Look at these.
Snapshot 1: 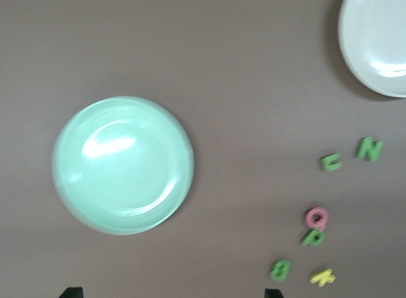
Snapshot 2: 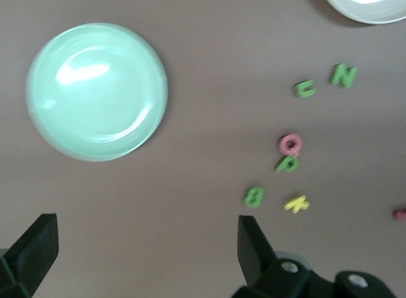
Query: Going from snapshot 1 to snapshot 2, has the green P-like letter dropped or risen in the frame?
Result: risen
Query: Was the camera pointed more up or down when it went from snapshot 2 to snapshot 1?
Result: up
